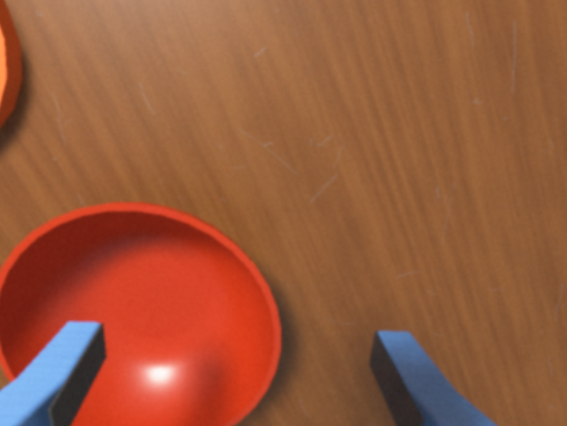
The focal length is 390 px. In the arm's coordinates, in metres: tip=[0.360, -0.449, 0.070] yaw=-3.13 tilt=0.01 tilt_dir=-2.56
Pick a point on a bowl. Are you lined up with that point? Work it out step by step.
Bowl: pixel (153, 316)
Spot straight below the gripper: (239, 257)
Gap right in the picture ≈ -0.046 m
Gap up in the picture ≈ -0.049 m
Picture right, in the arm's axes = (cos(yaw), sin(yaw)) = (cos(-3.13), sin(-3.13)) = (-1.000, -0.012)
Picture up, in the arm's axes = (-sin(yaw), cos(yaw)) = (0.012, -1.000)
Move = gap right × picture right + gap up × picture up = -0.046 × (-1.000, -0.012) + (-0.049) × (0.012, -1.000) = (0.045, 0.050) m
Goal = tip + move = (0.360, -0.449) + (0.045, 0.050) = (0.405, -0.399) m
Length of the move = √(0.045² + 0.050²) = 0.067 m
Lined up (within 0.02 m)? 0.067 ≥ 0.02, so no
